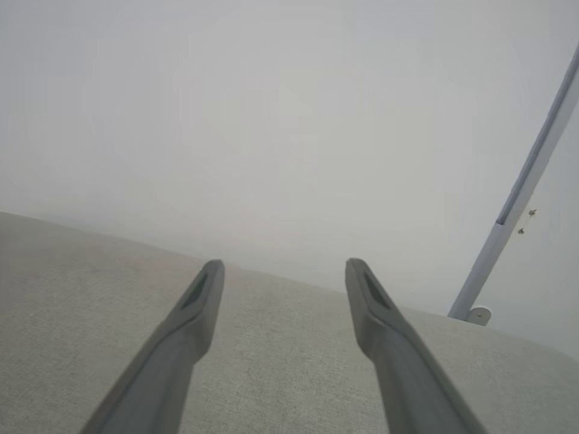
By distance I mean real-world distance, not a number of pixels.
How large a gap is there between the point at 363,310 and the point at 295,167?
0.47 meters

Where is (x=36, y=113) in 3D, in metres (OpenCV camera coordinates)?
(-0.518, -0.212, 0.575)

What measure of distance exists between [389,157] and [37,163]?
734 millimetres

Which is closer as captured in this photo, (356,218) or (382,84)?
(382,84)

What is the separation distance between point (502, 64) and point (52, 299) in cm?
66.4

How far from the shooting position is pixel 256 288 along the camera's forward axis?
1.332 ft

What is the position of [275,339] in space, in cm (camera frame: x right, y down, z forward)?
(-1.5, 13.4, 32.6)

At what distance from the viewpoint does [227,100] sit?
505 mm

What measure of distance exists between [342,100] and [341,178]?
128 mm

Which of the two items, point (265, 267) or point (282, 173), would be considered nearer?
point (282, 173)

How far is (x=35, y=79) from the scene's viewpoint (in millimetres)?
544

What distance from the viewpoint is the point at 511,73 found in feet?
1.40

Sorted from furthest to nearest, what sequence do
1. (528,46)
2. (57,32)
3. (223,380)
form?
(57,32)
(528,46)
(223,380)

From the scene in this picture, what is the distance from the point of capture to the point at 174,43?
480 millimetres

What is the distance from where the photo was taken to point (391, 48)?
1.441 feet

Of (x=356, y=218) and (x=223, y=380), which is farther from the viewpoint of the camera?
(x=356, y=218)

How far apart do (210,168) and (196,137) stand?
6.2 cm

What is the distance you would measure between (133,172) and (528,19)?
0.69 metres

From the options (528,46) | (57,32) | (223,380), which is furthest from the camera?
(57,32)

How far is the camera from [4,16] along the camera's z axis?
50.5cm

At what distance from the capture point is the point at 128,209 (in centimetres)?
62.8

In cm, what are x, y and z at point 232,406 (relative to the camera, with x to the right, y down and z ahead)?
(-4.9, 16.2, 25.0)

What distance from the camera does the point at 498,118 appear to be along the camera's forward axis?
17.85 inches
